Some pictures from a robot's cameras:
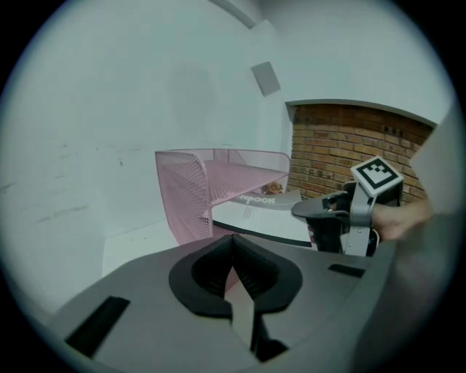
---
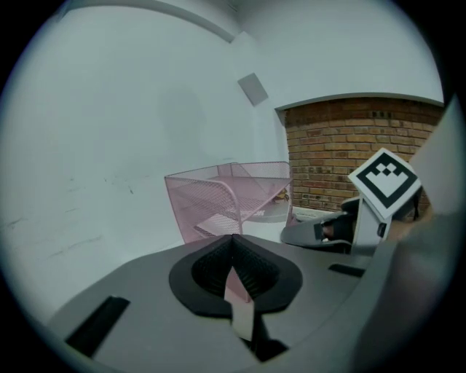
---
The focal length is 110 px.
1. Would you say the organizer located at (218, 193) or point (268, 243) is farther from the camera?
the organizer located at (218, 193)
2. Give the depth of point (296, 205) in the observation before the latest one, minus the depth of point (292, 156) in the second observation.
-654 mm
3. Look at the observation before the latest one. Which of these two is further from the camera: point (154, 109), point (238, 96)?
point (238, 96)
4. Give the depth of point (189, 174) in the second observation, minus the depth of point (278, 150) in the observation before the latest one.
-311 mm
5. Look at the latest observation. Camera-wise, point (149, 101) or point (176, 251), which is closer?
point (176, 251)
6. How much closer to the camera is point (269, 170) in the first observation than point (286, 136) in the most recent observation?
553 mm
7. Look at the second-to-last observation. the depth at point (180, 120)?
368 mm
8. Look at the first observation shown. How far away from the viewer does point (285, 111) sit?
661 mm
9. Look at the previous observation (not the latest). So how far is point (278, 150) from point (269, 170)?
528 mm
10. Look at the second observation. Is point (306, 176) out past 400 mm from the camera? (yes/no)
yes
